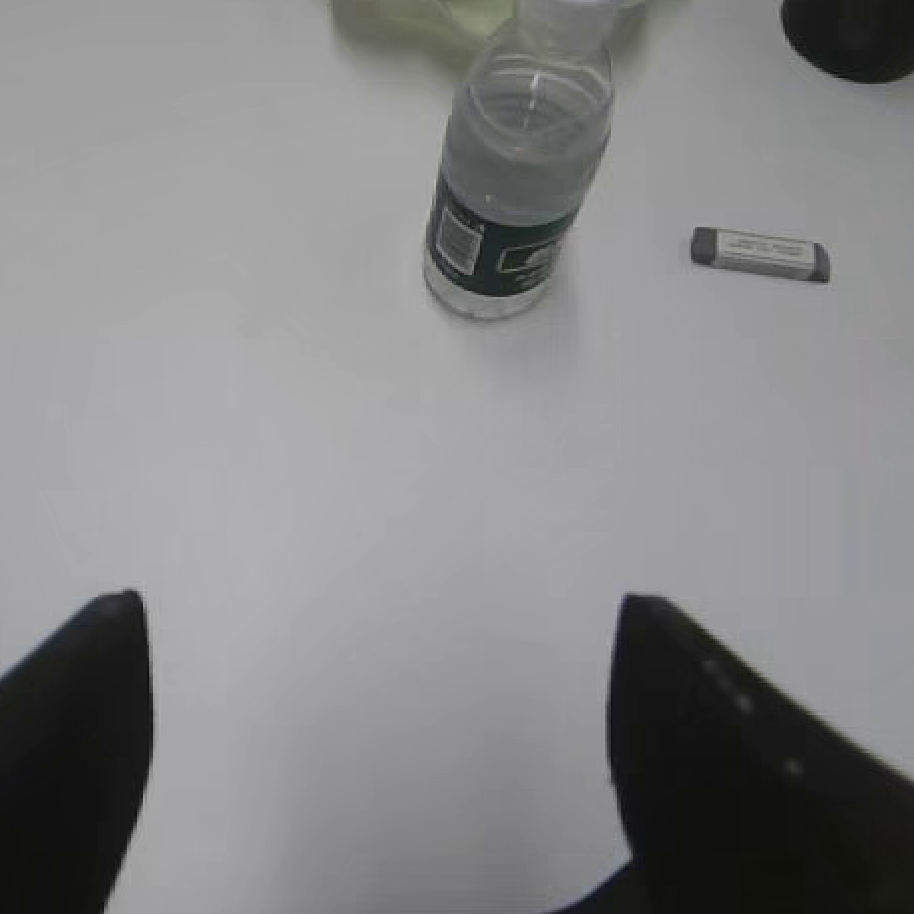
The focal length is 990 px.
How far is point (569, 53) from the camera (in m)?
0.318
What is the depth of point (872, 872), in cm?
6.6
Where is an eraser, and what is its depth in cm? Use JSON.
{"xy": [750, 254], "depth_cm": 45.1}
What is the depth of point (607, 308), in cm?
44.8
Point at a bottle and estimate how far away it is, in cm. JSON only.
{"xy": [527, 133], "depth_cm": 33.9}
